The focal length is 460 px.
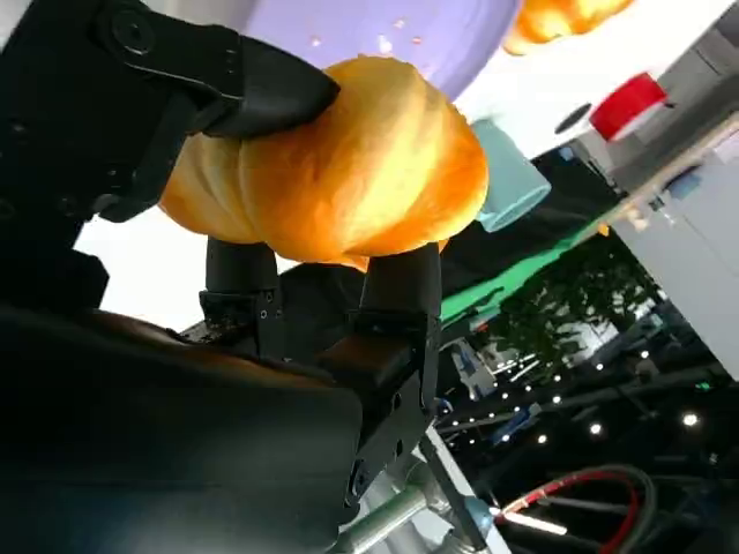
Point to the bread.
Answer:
(335, 173)

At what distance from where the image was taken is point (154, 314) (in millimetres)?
439

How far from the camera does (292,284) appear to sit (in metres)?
0.883
